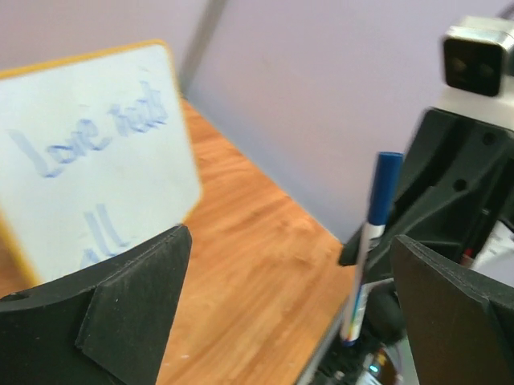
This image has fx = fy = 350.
Input: Relative to the gripper, how far over to the left or right is the whiteboard near <65, 130> in centimeters? Round it. Positive means right.
Output: -23
Input: Exercise: find the lateral displacement from the fingertips to the blue marker cap near <389, 160>. (in centimeters) Round it. Positive means right.
Output: +5
Input: Need depth of the blue marker cap near <389, 160> from the camera. (in centimeters) Round it.
Output: 17
Input: Report the depth value at the whiteboard near <65, 130>. (in centimeters) Round it.
Output: 35
